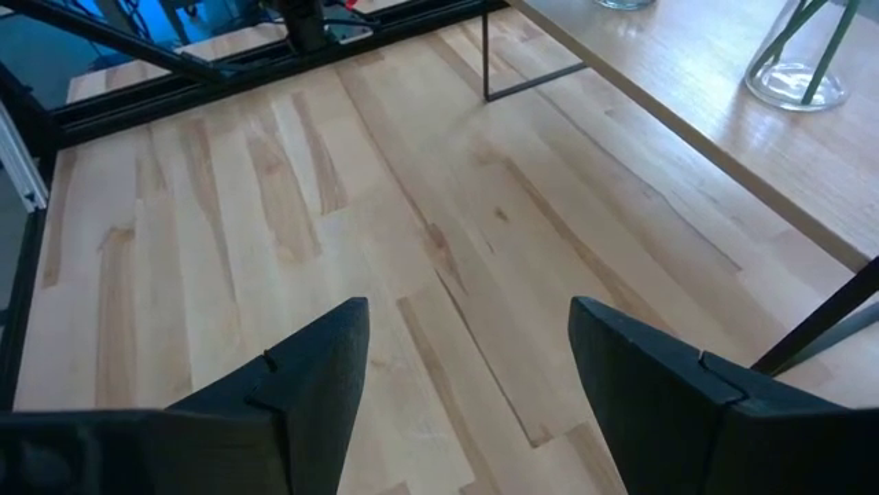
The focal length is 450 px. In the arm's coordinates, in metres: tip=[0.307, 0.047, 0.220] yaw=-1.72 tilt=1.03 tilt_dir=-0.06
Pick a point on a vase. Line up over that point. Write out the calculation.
Vase: at (794, 77)
Where the gripper would land: (508, 491)
Gap right in the image ≈ 0.198 m
Gap up in the image ≈ 0.197 m
Image right, in the arm's axes = (cos(yaw), sin(yaw)) = (cos(-1.72), sin(-1.72)) = (-0.149, -0.989)
Image up, in the arm's axes = (-sin(yaw), cos(yaw)) = (0.989, -0.149)
Move = gap right * image right + gap up * image up = 0.198 * (-0.149, -0.989) + 0.197 * (0.989, -0.149) = (0.165, -0.225) m
New position = tip + move = (0.307, 0.047) + (0.165, -0.225) = (0.472, -0.178) m
Distance to move = sqrt(0.165^2 + (-0.225)^2) = 0.279 m
Lined up before moving (within 0.02 m)? 0.279 >= 0.02, so no
